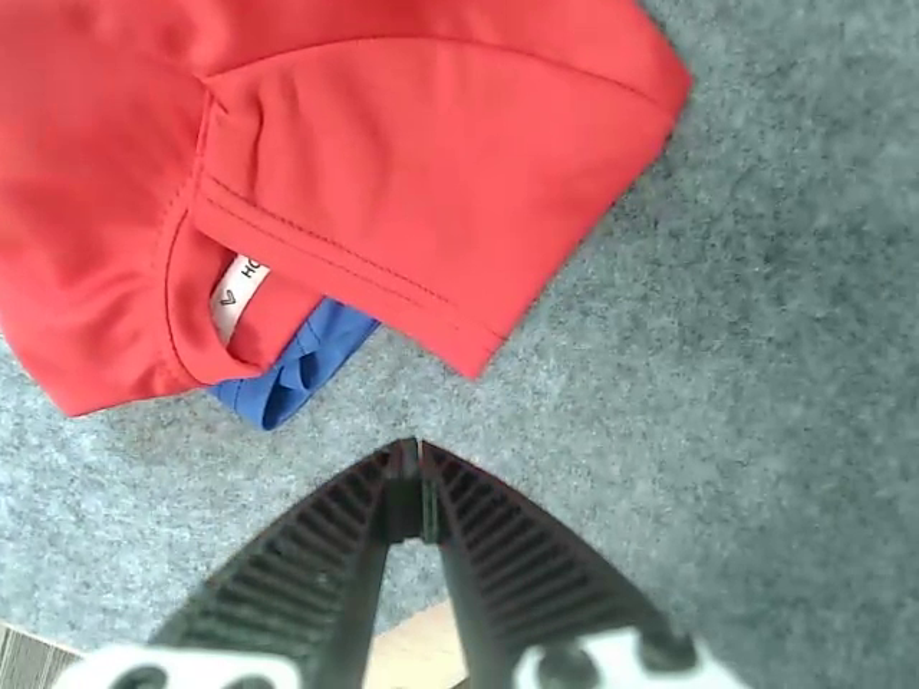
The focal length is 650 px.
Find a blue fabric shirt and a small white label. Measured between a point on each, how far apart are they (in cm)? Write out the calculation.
Blue fabric shirt: at (333, 333), depth ≈ 20.8 cm
Small white label: at (247, 273), depth ≈ 19.3 cm
Difference across the image ≈ 2.9 cm
Depth difference = 20.8 - 19.3 = 1.5 cm
Straight-line distance = sqrt(difference across the image^2 + depth difference^2) = sqrt(2.9^2 + 1.5^2) = 3.3 cm
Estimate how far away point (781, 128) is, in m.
0.201
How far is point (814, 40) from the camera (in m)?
0.195
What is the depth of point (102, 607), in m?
0.245
